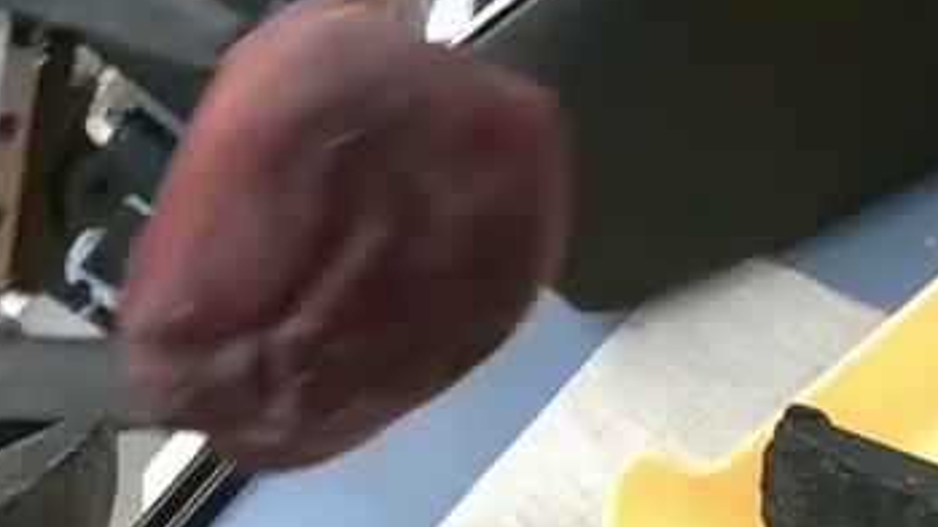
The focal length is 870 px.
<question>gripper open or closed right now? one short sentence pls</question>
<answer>The gripper is open.</answer>
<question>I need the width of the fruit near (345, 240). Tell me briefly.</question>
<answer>Looks like 54 mm.</answer>
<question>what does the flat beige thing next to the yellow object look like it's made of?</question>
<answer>It looks like woven fabric.</answer>
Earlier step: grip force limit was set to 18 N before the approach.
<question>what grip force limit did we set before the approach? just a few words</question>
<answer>18 N</answer>
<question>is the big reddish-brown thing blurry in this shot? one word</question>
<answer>Yes</answer>
